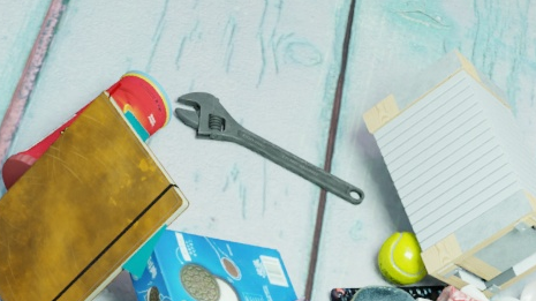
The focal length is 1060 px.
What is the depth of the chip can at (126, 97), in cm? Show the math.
Opposite edges: (6, 189), (155, 81)
Actual size across the line of sight: about 21.7 cm
Apparent size = sqrt((155 - 6)^2 + (189 - 81)^2) = 184 px
Depth = focal length * actual size / apparent size = 1060 * 21.7 / 184 = 125.0 cm
